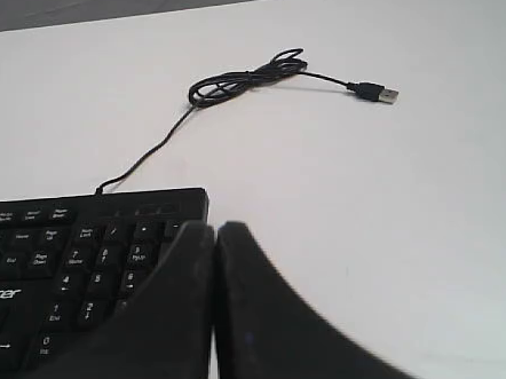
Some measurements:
**lateral delta fingertips to the keyboard located at (1,276)**
12.3 cm to the left

**How far must the end effector move forward until its tips are level with the keyboard located at (1,276)?**
18.8 cm

